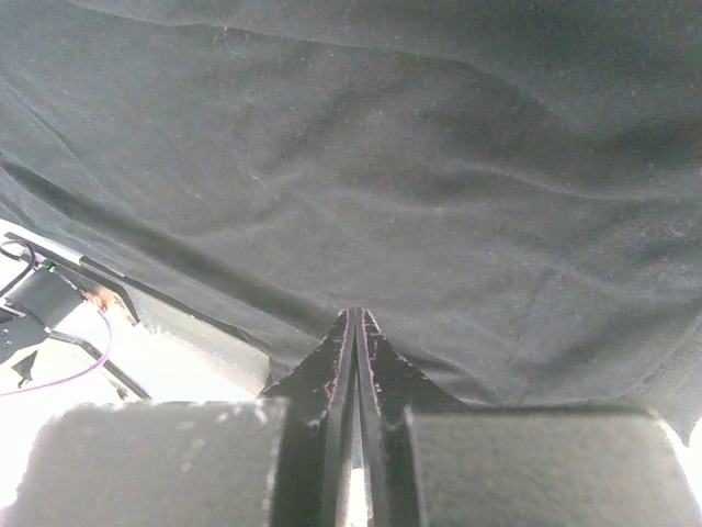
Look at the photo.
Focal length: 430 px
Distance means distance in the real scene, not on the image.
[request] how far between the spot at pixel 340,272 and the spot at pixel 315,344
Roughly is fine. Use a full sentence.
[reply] The spot at pixel 340,272 and the spot at pixel 315,344 sit about 9 centimeters from each other.
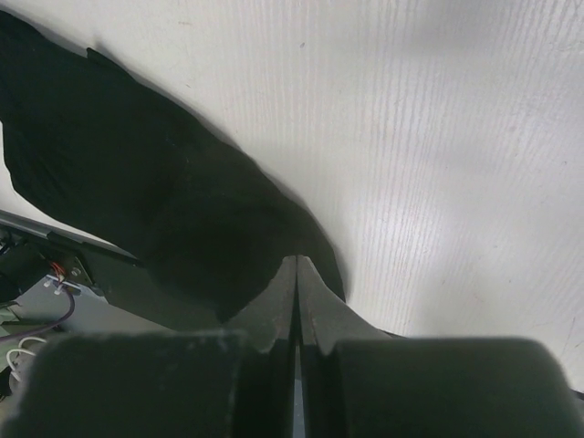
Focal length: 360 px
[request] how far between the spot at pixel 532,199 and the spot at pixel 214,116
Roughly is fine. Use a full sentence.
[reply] The spot at pixel 532,199 and the spot at pixel 214,116 sit about 23 centimeters from each other.
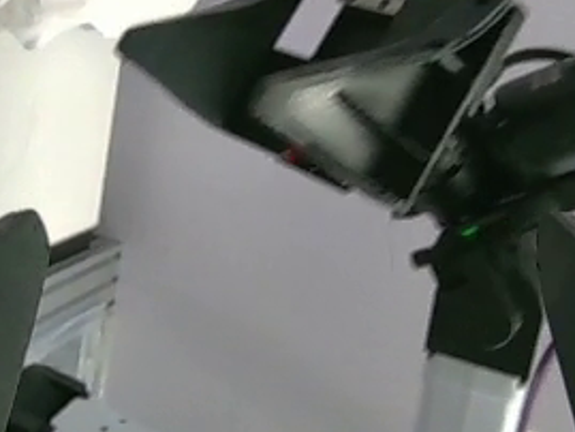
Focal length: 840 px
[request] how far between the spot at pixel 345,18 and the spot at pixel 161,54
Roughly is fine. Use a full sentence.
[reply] The spot at pixel 345,18 and the spot at pixel 161,54 sit about 9 centimeters from each other.
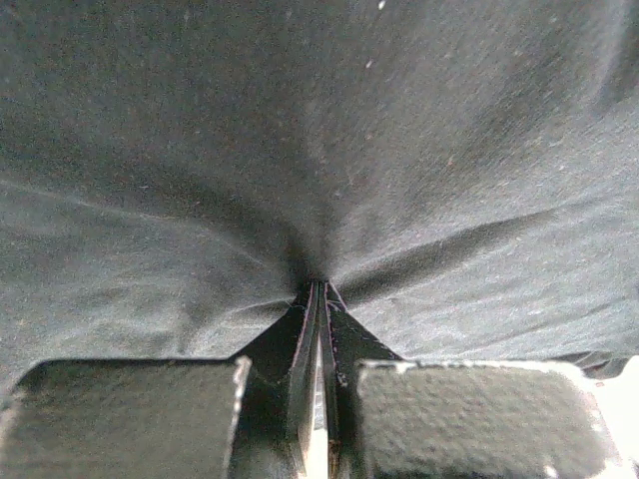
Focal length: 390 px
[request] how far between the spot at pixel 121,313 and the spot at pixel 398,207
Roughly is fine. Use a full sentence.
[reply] The spot at pixel 121,313 and the spot at pixel 398,207 sit about 10 centimeters from each other.
